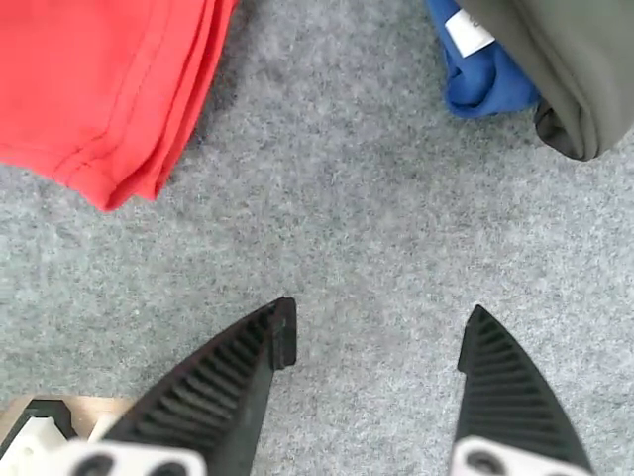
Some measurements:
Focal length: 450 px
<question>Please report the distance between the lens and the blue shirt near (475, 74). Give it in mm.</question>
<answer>That's 164 mm.</answer>
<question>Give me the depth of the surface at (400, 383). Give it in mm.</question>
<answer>Its depth is about 229 mm.</answer>
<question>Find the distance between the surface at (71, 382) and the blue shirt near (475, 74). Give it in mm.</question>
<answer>Estimated: 215 mm.</answer>
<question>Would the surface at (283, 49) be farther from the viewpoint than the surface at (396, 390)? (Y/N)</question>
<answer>N</answer>
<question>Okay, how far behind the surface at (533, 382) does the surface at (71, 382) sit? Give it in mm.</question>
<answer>Just about 109 mm.</answer>
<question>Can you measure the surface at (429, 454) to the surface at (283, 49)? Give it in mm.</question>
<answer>Just about 217 mm.</answer>
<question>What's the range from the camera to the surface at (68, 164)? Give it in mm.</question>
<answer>174 mm from the camera.</answer>
